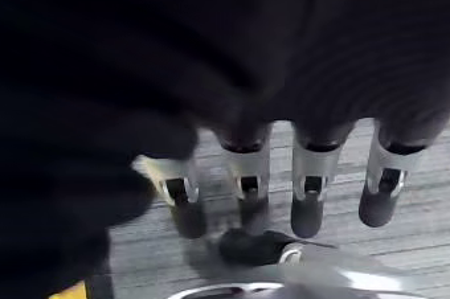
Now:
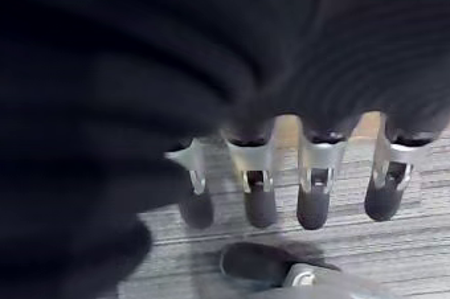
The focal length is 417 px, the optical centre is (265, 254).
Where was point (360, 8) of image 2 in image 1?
on the gripper
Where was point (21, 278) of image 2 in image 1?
on the gripper
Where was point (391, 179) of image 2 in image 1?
on the gripper
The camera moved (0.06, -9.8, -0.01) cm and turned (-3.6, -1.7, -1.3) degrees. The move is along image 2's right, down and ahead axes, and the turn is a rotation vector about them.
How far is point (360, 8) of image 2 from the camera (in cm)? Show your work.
Same point in image 1: it moves with the camera, so can't triangulate
Estimated depth ~ 6.9 cm
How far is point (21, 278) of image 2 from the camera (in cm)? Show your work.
Same point in image 1: it moves with the camera, so can't triangulate
Estimated depth ~ 6.0 cm
